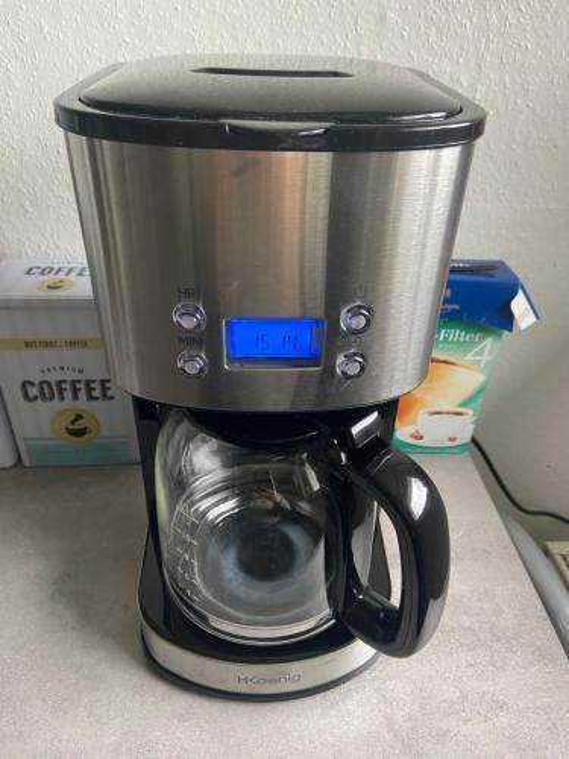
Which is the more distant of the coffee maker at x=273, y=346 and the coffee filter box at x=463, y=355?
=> The coffee filter box
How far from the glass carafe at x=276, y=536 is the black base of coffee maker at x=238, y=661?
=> 0.089m
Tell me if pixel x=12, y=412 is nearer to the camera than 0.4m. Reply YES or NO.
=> NO
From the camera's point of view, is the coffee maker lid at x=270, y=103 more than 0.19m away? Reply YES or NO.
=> YES
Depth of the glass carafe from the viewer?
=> 0.623m
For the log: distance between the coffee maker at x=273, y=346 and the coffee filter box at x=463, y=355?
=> 0.306m
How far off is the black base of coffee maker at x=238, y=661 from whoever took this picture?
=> 0.566m
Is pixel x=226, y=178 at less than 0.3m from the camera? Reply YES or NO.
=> NO
